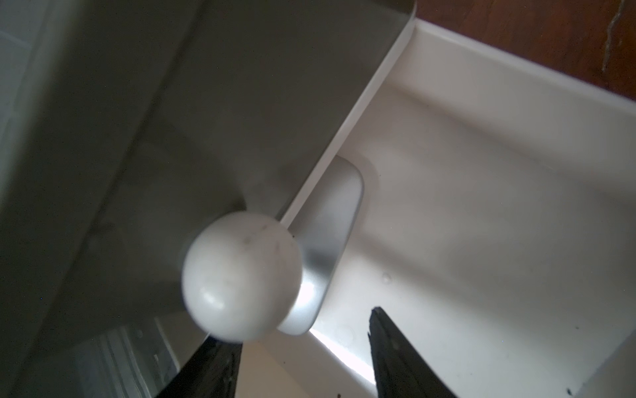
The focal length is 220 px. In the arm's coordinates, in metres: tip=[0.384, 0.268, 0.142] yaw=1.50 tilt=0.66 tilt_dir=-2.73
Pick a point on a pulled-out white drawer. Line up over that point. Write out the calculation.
Pulled-out white drawer: at (482, 206)
Going straight down, the gripper lands at: (352, 269)
Offset right in the image ≈ 0.103 m
Offset up in the image ≈ 0.051 m
Image right, in the arm's axes = (cos(yaw), sin(yaw)) = (cos(1.50), sin(1.50)) = (0.071, 0.997)
Image up, in the arm's axes = (-sin(yaw), cos(yaw)) = (-0.997, 0.071)
Move = offset right × image right + offset up × image up = 0.103 × (0.071, 0.997) + 0.051 × (-0.997, 0.071) = (-0.044, 0.106) m
Goal = tip + move = (0.384, 0.268) + (-0.044, 0.106) = (0.340, 0.374) m
Distance to move = √((-0.044)² + 0.106²) = 0.115 m
Already lined up (within 0.02 m)? 0.115 ≥ 0.02, so no
